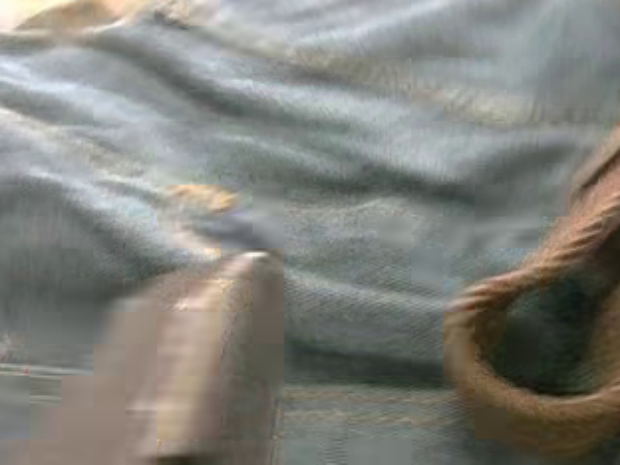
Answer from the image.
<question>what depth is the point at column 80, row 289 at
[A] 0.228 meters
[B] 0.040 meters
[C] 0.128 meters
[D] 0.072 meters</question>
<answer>[A]</answer>
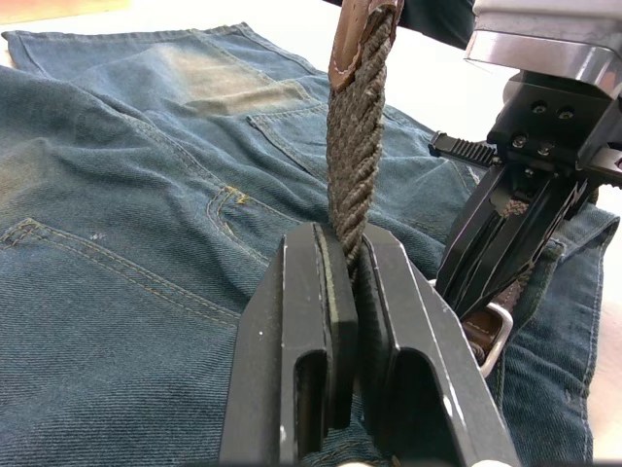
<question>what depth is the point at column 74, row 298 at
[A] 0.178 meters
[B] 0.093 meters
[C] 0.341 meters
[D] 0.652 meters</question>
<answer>[A]</answer>
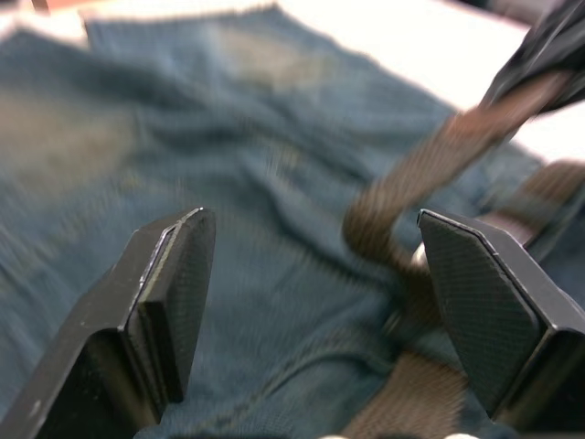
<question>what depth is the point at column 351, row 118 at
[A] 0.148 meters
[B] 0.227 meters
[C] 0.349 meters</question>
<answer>[C]</answer>
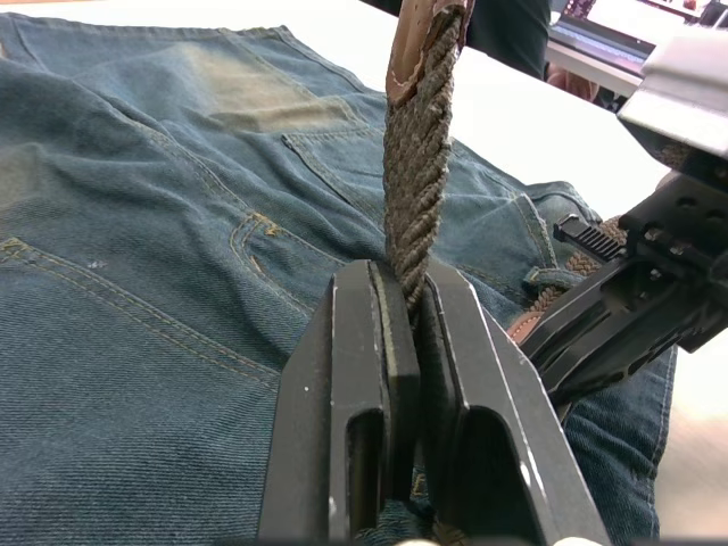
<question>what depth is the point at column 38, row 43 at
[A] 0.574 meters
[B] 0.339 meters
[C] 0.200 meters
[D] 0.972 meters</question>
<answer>[B]</answer>
